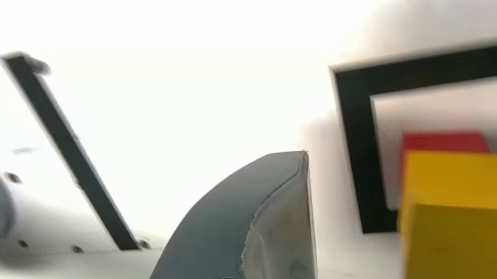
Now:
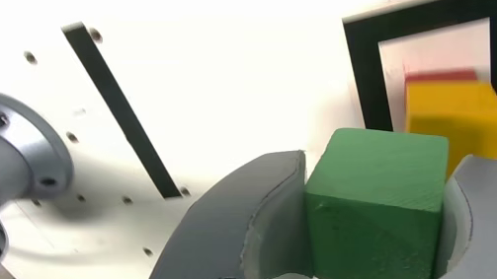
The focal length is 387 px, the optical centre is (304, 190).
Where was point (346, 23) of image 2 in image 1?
[336, 72]
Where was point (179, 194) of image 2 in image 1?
[137, 247]
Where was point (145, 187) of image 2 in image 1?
[98, 237]
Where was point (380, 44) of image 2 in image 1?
[374, 98]
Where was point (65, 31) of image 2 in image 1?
[5, 58]
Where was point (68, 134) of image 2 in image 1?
[8, 174]
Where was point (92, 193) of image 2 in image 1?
[36, 240]
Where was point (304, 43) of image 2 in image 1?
[286, 91]
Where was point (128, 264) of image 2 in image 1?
out of view
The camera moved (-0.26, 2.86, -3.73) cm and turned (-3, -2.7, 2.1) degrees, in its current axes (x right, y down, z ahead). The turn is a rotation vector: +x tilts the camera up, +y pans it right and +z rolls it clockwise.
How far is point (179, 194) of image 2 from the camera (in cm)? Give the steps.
Same point in image 1: (137, 247)
Lens distortion: small
Corrected for the turn = (137, 247) rotated by (3, 2.7, -2.1) degrees = (161, 231)
Parallax in y = 231 − 194 = 37 px
Pixels from centre = 231 − 190 = 41 px
Depth = (focal length × move down − pixels from centre × move ahead) ÷ parallax = (387 × 2.86 − 41 × (-3.73)) ÷ 37 = (1106.82 − (-152.93)) ÷ 37 = 1259.75 ÷ 37 = 34.0 cm
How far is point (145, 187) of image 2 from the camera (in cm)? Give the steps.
Same point in image 1: (98, 237)
Lens distortion: small
Corrected for the turn = (98, 237) rotated by (3, 2.7, -2.1) degrees = (123, 223)
Parallax in y = 223 − 187 = 36 px
Pixels from centre = 223 − 190 = 33 px
Depth = (focal length × move down − pixels from centre × move ahead) ÷ parallax = (387 × 2.86 − 33 × (-3.73)) ÷ 36 = (1106.82 − (-123.09)) ÷ 36 = 1229.91 ÷ 36 = 34.2 cm
